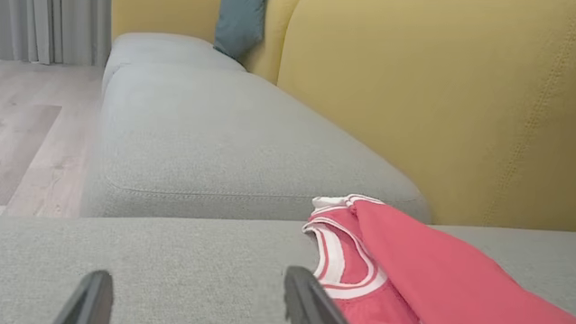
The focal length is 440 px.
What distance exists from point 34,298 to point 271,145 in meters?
0.54

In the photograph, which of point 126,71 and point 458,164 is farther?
point 126,71

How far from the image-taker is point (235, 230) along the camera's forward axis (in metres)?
0.45

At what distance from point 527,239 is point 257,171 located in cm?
35.9

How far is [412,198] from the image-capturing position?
78.7 centimetres

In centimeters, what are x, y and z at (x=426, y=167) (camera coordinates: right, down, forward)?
(24.4, 1.5, 86.7)

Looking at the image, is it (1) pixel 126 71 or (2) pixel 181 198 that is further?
(1) pixel 126 71

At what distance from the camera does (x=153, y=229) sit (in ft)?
1.41

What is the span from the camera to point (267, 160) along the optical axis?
73.6 cm

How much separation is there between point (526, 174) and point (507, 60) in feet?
0.56

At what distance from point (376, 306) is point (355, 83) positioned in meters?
0.88

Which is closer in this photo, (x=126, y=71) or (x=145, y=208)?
(x=145, y=208)

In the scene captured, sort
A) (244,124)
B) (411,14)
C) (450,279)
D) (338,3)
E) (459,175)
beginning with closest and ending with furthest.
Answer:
1. (450,279)
2. (459,175)
3. (244,124)
4. (411,14)
5. (338,3)

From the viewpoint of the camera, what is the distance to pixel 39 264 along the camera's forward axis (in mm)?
326

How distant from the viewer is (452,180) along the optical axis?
808mm

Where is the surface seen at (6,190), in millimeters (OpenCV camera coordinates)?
(-835, 72, 1198)

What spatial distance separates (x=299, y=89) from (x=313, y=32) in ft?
0.56

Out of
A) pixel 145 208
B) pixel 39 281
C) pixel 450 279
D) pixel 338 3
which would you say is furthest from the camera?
pixel 338 3

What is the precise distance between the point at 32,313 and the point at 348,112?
0.98 metres

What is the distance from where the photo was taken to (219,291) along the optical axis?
32.9 cm

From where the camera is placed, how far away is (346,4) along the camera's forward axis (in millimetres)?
1294

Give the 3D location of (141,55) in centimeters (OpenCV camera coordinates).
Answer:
(-55.9, -41.0, 170.9)

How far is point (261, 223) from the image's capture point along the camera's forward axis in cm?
48.6
